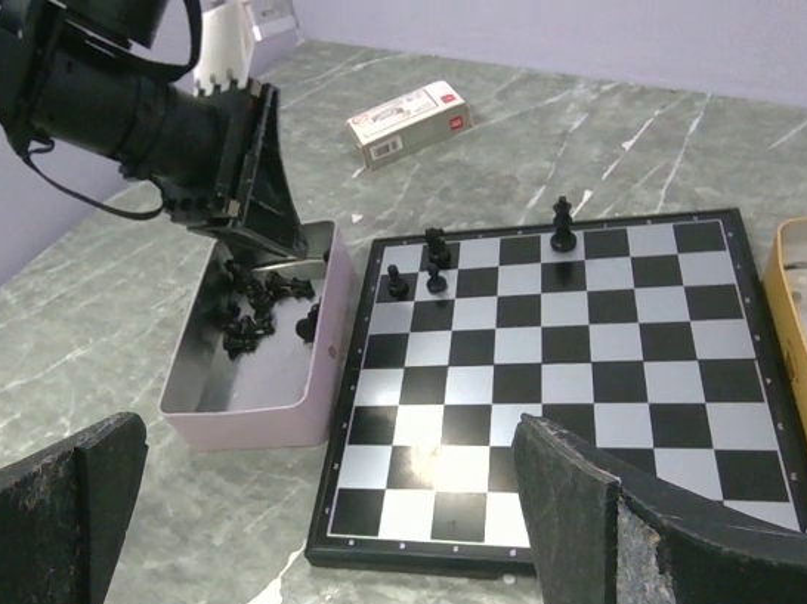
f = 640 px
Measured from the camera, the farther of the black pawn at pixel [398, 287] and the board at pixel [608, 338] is the black pawn.
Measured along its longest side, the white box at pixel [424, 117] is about 4.5 in.
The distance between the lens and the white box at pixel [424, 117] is 24.7 in.
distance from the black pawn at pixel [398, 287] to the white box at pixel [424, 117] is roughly 8.6 in
